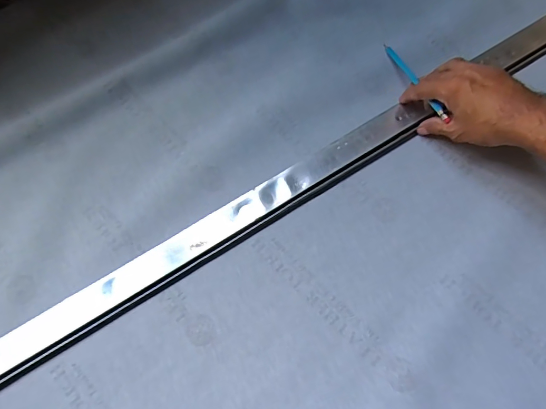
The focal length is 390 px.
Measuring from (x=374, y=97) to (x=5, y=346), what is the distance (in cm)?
53.0

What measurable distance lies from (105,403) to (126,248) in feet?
0.55

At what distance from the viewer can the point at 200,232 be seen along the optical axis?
46.5 centimetres

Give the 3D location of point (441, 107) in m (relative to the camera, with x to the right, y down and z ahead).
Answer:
(0.200, -0.115, 0.463)

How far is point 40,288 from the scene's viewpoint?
18.15 inches

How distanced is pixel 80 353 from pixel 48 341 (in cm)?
3.6

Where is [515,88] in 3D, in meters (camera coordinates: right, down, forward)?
(0.253, -0.121, 0.407)

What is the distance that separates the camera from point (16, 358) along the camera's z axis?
43.4 centimetres

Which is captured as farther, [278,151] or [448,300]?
[278,151]

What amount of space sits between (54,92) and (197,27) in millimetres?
224

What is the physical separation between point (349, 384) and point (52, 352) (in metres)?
0.33

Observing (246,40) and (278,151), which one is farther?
(246,40)

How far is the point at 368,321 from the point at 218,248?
189 millimetres

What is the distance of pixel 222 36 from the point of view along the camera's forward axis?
1.895 feet

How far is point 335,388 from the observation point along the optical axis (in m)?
0.41

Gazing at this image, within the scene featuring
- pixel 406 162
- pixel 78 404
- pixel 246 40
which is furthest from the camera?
pixel 246 40

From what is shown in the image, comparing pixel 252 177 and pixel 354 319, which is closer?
pixel 354 319

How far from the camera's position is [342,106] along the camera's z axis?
1.727 feet

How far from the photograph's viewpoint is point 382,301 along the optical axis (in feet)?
1.44

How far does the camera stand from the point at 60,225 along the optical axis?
49.3 cm

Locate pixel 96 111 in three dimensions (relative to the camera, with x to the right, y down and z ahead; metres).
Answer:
(-0.241, -0.128, 0.541)

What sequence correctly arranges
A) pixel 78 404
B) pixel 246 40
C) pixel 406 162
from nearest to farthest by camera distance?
1. pixel 78 404
2. pixel 406 162
3. pixel 246 40

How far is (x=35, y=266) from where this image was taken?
1.549ft
